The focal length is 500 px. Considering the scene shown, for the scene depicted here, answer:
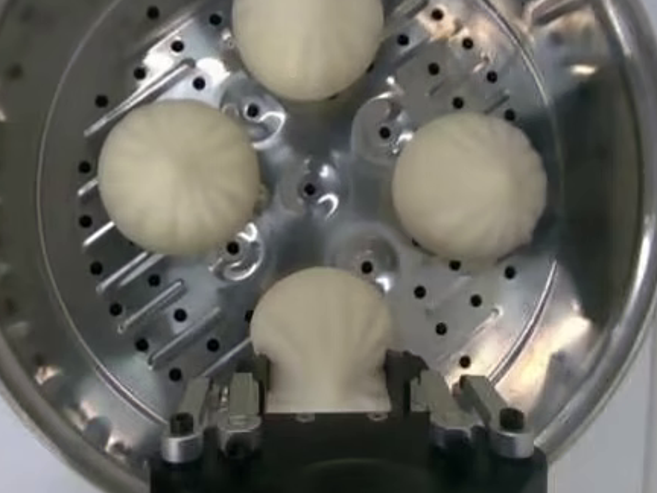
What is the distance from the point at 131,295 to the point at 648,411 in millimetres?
431

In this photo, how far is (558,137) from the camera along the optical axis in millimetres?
258

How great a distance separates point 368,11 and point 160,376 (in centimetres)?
20.8

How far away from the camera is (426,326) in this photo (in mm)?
271

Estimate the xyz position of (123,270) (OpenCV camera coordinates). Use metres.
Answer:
(-0.106, 0.012, 0.255)

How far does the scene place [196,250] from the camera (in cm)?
23.4

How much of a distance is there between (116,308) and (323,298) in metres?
0.112

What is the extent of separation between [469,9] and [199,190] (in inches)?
6.90

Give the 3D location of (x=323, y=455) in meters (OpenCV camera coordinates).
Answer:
(-0.002, 0.061, 0.146)

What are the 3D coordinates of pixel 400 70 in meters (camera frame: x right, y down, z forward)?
(0.039, -0.095, 0.274)

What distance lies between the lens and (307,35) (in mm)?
228

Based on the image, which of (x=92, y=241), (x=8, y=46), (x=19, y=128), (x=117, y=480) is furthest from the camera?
(x=92, y=241)

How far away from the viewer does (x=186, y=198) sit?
0.216m

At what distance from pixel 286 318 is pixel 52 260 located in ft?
0.408

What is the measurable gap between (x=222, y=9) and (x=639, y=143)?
0.693 feet

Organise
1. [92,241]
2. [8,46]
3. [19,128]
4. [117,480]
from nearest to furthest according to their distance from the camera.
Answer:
[117,480] → [8,46] → [19,128] → [92,241]

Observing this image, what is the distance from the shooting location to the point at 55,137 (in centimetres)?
25.1

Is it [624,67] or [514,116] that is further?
[514,116]

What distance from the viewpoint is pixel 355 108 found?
27.0cm

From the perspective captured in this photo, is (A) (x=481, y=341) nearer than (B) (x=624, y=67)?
No

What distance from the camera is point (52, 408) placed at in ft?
0.608

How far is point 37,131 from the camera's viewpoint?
0.795 feet

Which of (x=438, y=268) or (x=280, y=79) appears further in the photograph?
(x=438, y=268)
